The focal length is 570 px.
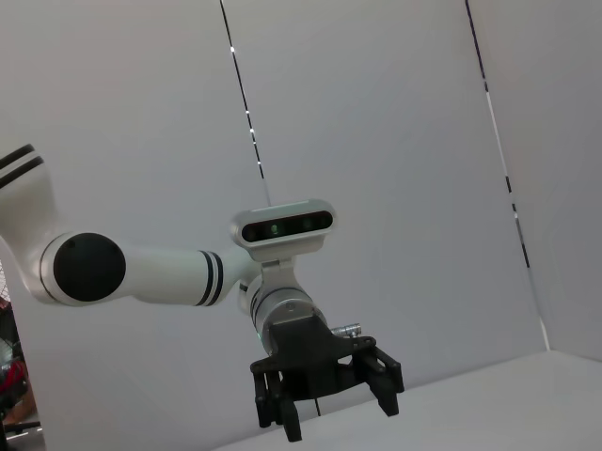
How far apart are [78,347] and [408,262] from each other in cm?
53.5

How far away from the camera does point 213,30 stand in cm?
91.7

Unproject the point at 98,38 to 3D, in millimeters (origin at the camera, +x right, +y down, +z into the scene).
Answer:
(-323, -291, 889)

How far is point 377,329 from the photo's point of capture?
937mm

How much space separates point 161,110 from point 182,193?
0.134 meters

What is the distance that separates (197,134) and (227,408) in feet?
1.428

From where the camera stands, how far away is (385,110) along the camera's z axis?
94.9 cm

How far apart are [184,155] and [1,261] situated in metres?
0.312

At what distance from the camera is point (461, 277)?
3.134 feet

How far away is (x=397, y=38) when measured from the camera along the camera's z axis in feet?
3.132

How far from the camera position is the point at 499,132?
96.0 cm

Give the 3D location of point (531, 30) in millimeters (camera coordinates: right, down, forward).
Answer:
(326, -285, 835)

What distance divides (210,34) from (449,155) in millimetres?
438

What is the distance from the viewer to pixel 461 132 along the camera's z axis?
962 millimetres

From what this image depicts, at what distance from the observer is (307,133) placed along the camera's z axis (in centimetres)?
93.2

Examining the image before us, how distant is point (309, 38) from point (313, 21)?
0.099ft

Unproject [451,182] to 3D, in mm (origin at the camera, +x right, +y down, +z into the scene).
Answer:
(243, -74, 959)

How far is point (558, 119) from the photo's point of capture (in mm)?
822
